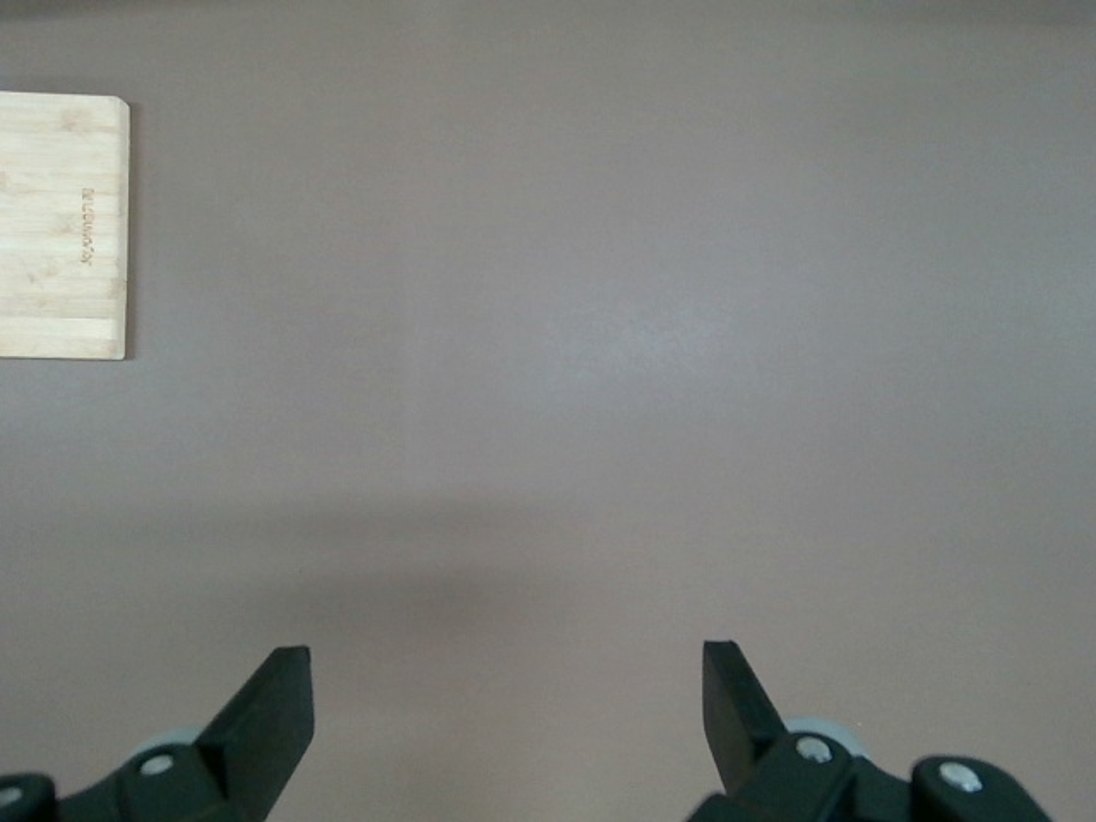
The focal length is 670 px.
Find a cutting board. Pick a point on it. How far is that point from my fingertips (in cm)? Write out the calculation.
Where the fingertips would meet: at (508, 655), depth ≈ 16.4 cm
Cutting board: at (62, 141), depth ≈ 59.4 cm
Ahead = object depth - fingertip depth = 59.4 - 16.4 = 43.0 cm
Right of the fingertips ≈ -43.2 cm
Down from the fingertips ≈ -30.6 cm
Total distance = √(ahead² + right² + down²) = √(43.0² + (-43.2)² + (-30.6)²) = 68.2 cm
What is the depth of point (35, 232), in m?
0.594
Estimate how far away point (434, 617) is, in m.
0.626
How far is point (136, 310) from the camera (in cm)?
61.4
